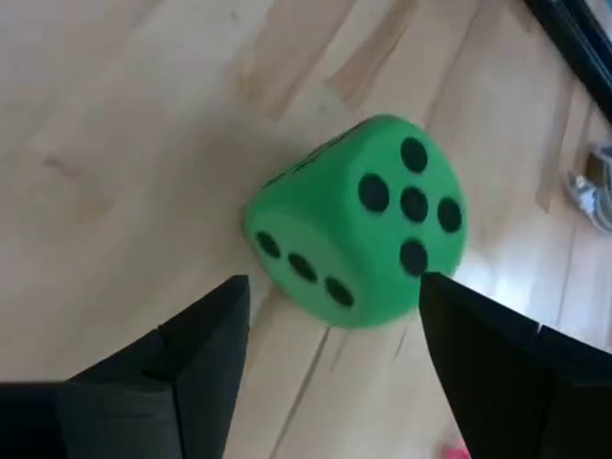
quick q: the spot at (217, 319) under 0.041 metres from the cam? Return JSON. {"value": false}
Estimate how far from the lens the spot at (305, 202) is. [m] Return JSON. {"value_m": 0.172}
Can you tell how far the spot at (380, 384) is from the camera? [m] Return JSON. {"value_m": 0.256}
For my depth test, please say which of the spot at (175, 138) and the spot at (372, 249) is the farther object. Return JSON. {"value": "spot at (175, 138)"}
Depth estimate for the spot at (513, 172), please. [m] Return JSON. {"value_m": 0.374}
